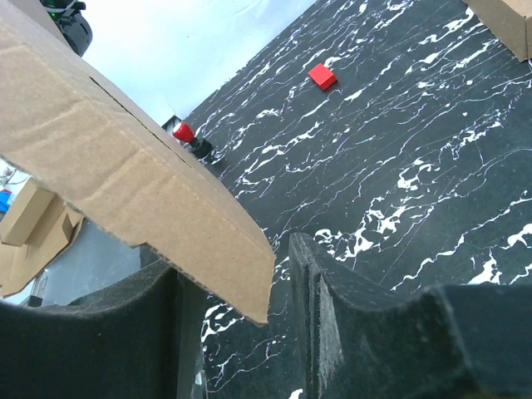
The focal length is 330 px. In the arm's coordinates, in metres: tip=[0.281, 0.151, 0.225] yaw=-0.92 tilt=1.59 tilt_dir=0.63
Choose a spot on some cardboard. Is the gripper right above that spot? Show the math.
Cardboard: pixel (72, 130)
Where the gripper would land: (393, 352)
Error right in the image ≈ 0.006 m (measured in the arm's xy plane; from this camera angle, the point appears left of the landing spot)
Error up in the image ≈ -0.016 m (measured in the arm's xy plane; from this camera angle, the point appears above the landing spot)
Image right, in the arm's axes = (cos(yaw), sin(yaw)) = (cos(-0.92), sin(-0.92)) = (0.606, -0.796)
Image up, in the arm's axes = (-sin(yaw), cos(yaw)) = (0.796, 0.606)
Move = error right × image right + error up × image up = 0.006 × (0.606, -0.796) + (-0.016) × (0.796, 0.606) = (-0.009, -0.014) m
Goal = tip + move = (0.281, 0.151) + (-0.009, -0.014) = (0.272, 0.137) m
Distance to move = √((-0.009)² + (-0.014)²) = 0.017 m
Lined up (within 0.02 m)? 0.017 < 0.02, so yes
